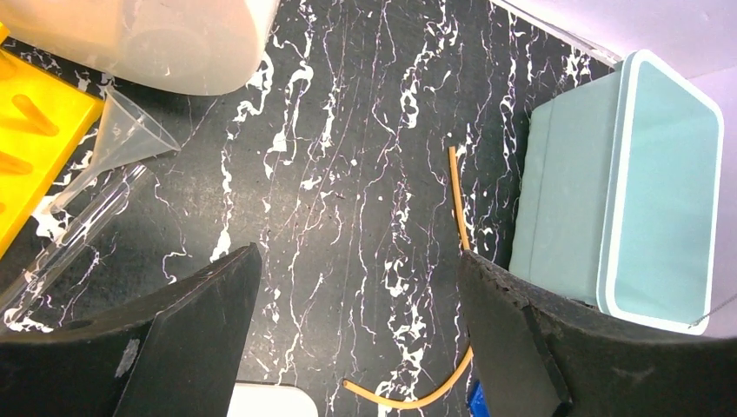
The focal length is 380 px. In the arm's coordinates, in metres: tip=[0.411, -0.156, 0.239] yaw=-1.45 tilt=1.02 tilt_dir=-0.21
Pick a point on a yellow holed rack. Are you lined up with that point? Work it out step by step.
Yellow holed rack: at (49, 113)
Going straight down, the gripper lands at: (244, 244)
Gap right in the picture ≈ -0.142 m
Gap up in the picture ≈ 0.096 m
Picture right, in the arm's axes = (cos(yaw), sin(yaw)) = (cos(-1.45), sin(-1.45)) = (0.121, -0.993)
Picture up, in the arm's axes = (-sin(yaw), cos(yaw)) = (0.993, 0.121)
Move = gap right * picture right + gap up * picture up = -0.142 * (0.121, -0.993) + 0.096 * (0.993, 0.121) = (0.078, 0.153) m
Target = tip + move = (0.411, -0.156) + (0.078, 0.153) = (0.489, -0.003) m
Length of the move = sqrt(0.078^2 + 0.153^2) = 0.172 m
Lined up (within 0.02 m)? 0.172 >= 0.02, so no
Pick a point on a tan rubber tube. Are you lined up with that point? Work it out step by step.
Tan rubber tube: at (364, 391)
Going straight down, the gripper lands at: (244, 244)
Gap right in the picture ≈ 0.125 m
Gap up in the picture ≈ -0.155 m
Picture right, in the arm's axes = (cos(yaw), sin(yaw)) = (cos(-1.45), sin(-1.45)) = (0.121, -0.993)
Picture up, in the arm's axes = (-sin(yaw), cos(yaw)) = (0.993, 0.121)
Move = gap right * picture right + gap up * picture up = 0.125 * (0.121, -0.993) + (-0.155) * (0.993, 0.121) = (-0.139, -0.143) m
Target = tip + move = (0.411, -0.156) + (-0.139, -0.143) = (0.272, -0.299) m
Length of the move = sqrt((-0.139)^2 + (-0.143)^2) = 0.199 m
Lined up (within 0.02 m)? 0.199 >= 0.02, so no
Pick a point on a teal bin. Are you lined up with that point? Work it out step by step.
Teal bin: at (618, 215)
Going straight down, the gripper lands at: (244, 244)
Gap right in the picture ≈ 0.326 m
Gap up in the picture ≈ 0.029 m
Picture right, in the arm's axes = (cos(yaw), sin(yaw)) = (cos(-1.45), sin(-1.45)) = (0.121, -0.993)
Picture up, in the arm's axes = (-sin(yaw), cos(yaw)) = (0.993, 0.121)
Move = gap right * picture right + gap up * picture up = 0.326 * (0.121, -0.993) + 0.029 * (0.993, 0.121) = (0.068, -0.320) m
Target = tip + move = (0.411, -0.156) + (0.068, -0.320) = (0.479, -0.476) m
Length of the move = sqrt(0.068^2 + (-0.320)^2) = 0.327 m
Lined up (within 0.02 m)? 0.327 >= 0.02, so no
